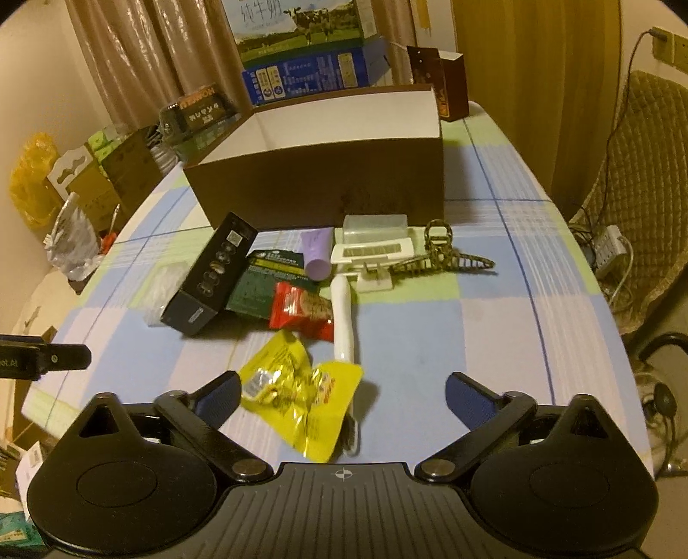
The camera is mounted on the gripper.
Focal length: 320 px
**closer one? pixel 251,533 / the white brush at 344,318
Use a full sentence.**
Checking pixel 251,533 against the white brush at 344,318, the one with less depth is pixel 251,533.

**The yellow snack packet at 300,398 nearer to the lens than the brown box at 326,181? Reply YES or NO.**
YES

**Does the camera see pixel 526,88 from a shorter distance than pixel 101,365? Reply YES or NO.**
NO

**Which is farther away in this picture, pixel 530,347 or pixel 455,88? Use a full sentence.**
Comparing pixel 455,88 and pixel 530,347, the more distant object is pixel 455,88.

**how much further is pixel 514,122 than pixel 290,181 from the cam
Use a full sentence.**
Depth-wise, pixel 514,122 exceeds pixel 290,181 by 12.0 in.

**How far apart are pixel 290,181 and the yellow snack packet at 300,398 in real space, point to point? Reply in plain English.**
Straight-line distance, pixel 290,181 to the yellow snack packet at 300,398: 9.9 in.

